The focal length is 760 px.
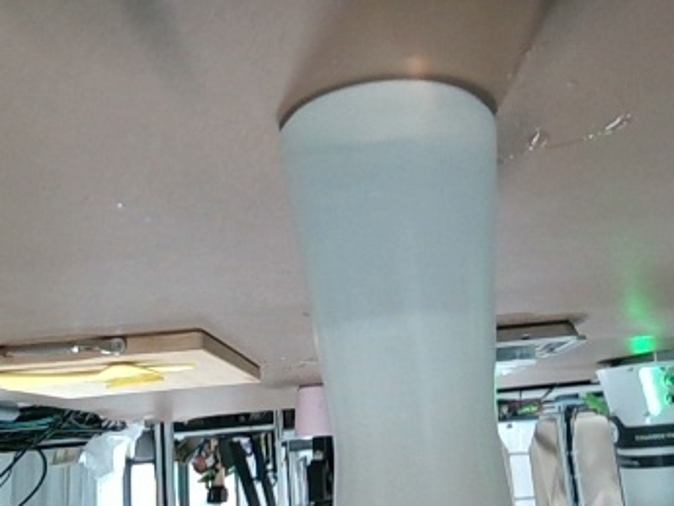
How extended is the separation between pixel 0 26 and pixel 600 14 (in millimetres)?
148

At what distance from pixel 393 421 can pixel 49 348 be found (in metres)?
0.487

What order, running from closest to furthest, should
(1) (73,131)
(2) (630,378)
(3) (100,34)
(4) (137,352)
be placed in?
(3) (100,34), (1) (73,131), (4) (137,352), (2) (630,378)

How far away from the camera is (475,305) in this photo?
0.213 metres

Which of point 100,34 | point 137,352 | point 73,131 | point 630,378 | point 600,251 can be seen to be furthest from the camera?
point 630,378

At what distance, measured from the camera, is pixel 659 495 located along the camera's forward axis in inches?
48.41

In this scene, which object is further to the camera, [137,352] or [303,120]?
[137,352]

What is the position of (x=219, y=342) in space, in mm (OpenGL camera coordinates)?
(-106, -82, -697)

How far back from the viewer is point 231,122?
241 mm

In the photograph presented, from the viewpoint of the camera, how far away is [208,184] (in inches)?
11.59

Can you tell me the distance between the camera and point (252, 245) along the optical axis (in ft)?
1.269

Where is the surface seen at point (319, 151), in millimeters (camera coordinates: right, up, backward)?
(-5, 30, -227)

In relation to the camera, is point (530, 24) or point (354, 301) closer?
point (530, 24)

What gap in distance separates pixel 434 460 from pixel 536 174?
15.3 centimetres

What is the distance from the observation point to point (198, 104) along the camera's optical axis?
22.8 centimetres

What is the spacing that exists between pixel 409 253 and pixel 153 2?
92 mm

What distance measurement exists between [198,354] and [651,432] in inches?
36.20

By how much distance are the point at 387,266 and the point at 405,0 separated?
0.072m

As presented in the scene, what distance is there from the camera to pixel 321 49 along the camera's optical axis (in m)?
0.200

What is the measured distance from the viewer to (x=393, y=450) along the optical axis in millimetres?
203

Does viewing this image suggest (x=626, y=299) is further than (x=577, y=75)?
Yes

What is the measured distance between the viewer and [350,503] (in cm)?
20.9

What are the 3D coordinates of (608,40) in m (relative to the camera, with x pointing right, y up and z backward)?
(0.075, 0.059, -0.205)
